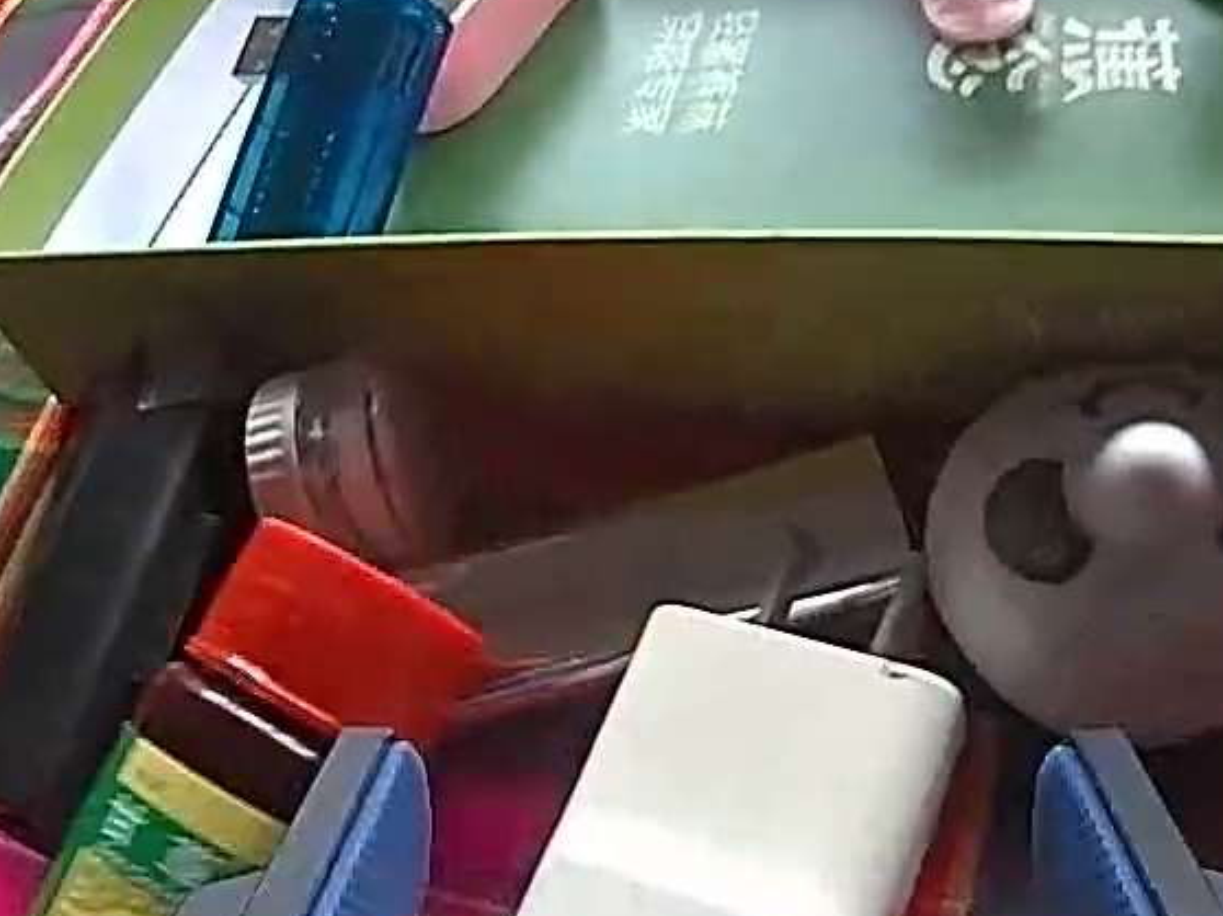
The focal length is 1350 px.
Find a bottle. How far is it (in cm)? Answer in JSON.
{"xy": [235, 739], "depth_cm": 12.2}
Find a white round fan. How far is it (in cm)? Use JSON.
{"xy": [1136, 537], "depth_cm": 12.9}
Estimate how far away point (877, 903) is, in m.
0.115
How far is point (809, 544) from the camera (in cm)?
15.0
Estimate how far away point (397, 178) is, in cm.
20.1
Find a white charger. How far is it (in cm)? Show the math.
Pixel: (739, 857)
Opposite edges: (583, 766), (910, 898)
Size in pixels = sqrt((910 - 583)^2 + (898 - 766)^2) = 353 px
Real size: about 3.3 cm
Distance = focal length * real size / size in pixels = 1350 * 3.3 / 353 = 12.6 cm
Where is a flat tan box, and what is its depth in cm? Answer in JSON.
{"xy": [704, 537], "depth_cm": 15.4}
